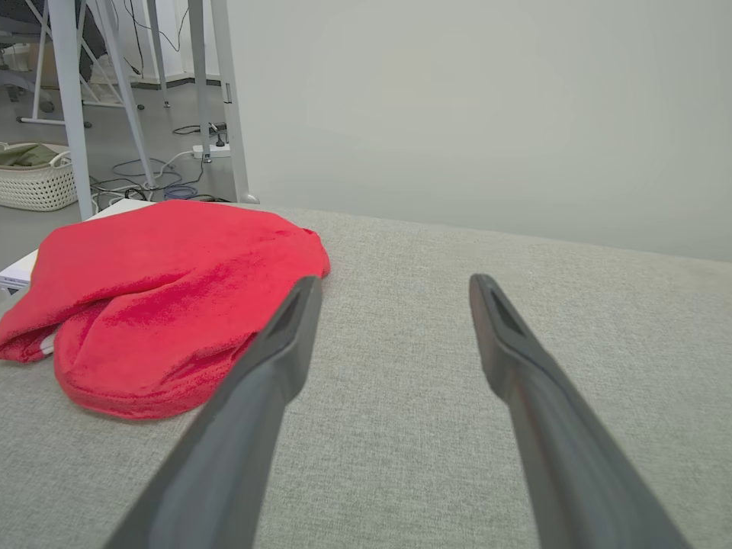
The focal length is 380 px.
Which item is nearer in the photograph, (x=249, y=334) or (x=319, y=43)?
(x=249, y=334)

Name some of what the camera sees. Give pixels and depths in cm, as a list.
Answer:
- white basket [20, 195]: 113.4 cm

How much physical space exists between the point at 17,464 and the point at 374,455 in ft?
0.66

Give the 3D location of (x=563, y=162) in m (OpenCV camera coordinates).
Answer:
(0.328, -0.187, 0.598)

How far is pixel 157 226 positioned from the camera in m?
0.31

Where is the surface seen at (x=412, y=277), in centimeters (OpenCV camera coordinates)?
(4.5, 0.3, 35.3)

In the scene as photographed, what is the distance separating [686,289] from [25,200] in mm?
1609

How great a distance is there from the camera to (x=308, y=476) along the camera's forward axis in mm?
209

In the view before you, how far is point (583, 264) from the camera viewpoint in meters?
0.40

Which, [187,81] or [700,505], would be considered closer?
[700,505]

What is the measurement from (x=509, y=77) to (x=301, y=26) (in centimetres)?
33.5

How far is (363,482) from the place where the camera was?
208mm

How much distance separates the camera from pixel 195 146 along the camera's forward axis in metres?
1.71

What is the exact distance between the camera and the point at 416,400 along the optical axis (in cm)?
24.6

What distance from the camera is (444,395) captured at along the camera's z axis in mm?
250

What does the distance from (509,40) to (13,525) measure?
69.4 centimetres

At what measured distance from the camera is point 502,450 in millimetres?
222

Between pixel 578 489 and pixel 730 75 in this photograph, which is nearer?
pixel 578 489
